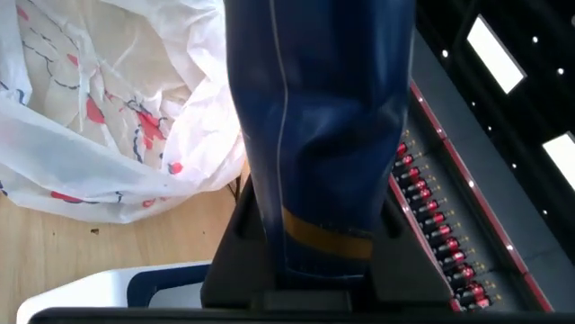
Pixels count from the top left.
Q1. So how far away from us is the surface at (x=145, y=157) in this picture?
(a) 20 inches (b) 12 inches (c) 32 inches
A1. (b)

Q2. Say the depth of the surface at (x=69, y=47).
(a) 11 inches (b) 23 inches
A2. (a)

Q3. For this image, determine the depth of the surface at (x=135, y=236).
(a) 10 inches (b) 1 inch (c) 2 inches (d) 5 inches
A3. (a)

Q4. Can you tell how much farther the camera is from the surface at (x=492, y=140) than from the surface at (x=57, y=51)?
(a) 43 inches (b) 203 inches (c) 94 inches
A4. (c)

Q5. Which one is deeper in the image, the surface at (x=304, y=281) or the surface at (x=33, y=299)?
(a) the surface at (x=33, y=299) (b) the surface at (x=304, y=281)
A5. (a)

